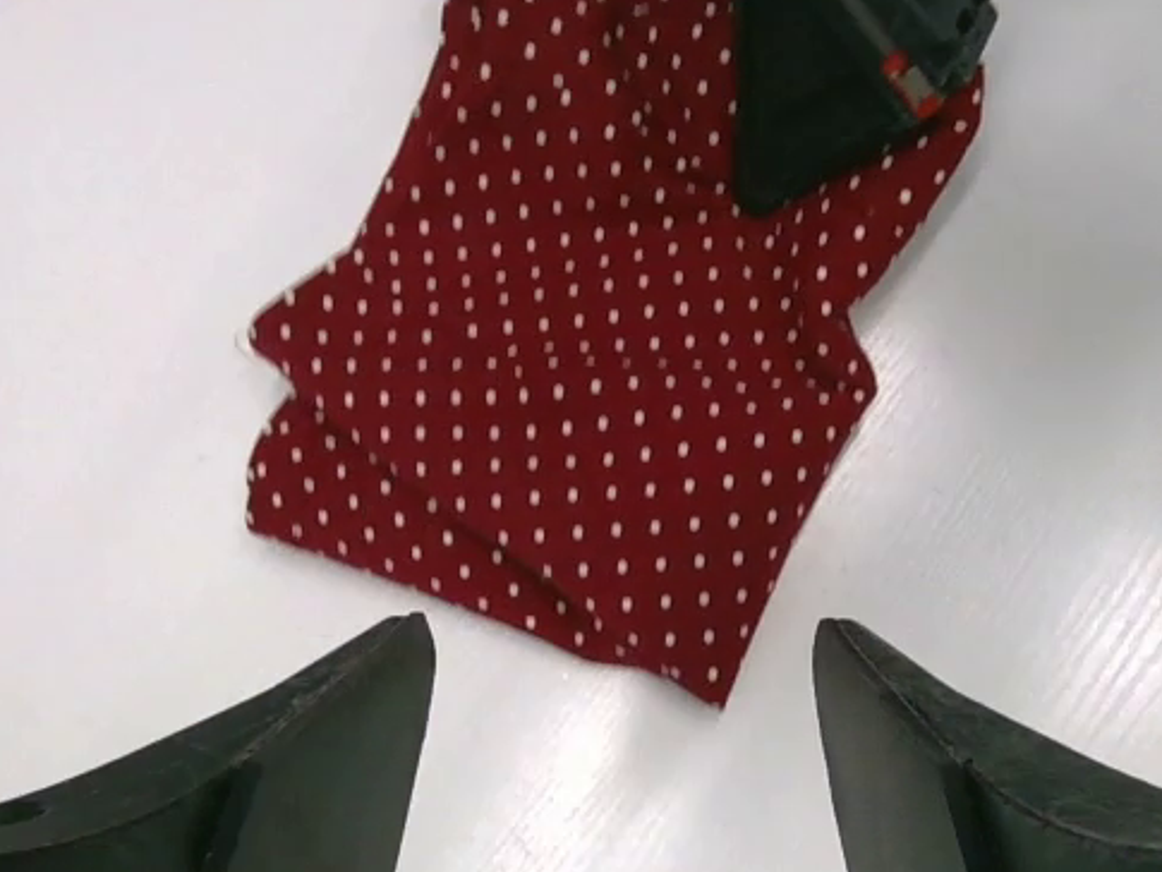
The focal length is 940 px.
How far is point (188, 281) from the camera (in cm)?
36.2
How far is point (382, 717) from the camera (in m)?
0.12
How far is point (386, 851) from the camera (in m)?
0.13
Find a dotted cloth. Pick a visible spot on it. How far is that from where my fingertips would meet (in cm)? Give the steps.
Where the fingertips would meet: pixel (619, 635), depth ≈ 14.9 cm
Dotted cloth: pixel (583, 386), depth ≈ 33.1 cm
Ahead = object depth - fingertip depth = 33.1 - 14.9 = 18.2 cm
Right of the fingertips ≈ -2.0 cm
Down from the fingertips ≈ -6.8 cm
Total distance = √(ahead² + right² + down²) = √(18.2² + (-2.0)² + (-6.8)²) = 19.5 cm
